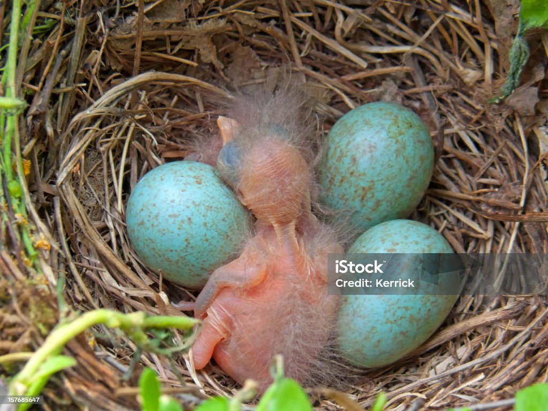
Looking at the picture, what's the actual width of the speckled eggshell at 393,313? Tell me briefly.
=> I'd put it at 2.0 cm.
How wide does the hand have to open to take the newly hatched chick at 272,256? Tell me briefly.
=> That'd be about 3.3 cm.
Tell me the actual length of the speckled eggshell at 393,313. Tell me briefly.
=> I make the speckled eggshell at 393,313 about 2.9 cm.
